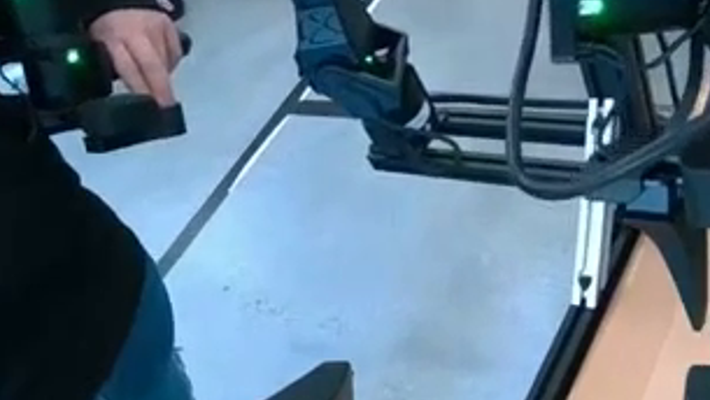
How far is the point at (x=231, y=108) from me, looking through this camera (centimeters)?

About 281.1 cm.

Tell me the distance from the viewpoint to the point at (x=671, y=196). Report lengths in centimeters.

About 35.2 cm.

I'm trying to tell which is farther from the camera, the point at (x=387, y=131) or the point at (x=599, y=340).

The point at (x=387, y=131).

Is the point at (x=420, y=240) less than 100 cm out from the lens? Answer yes or no.

No.

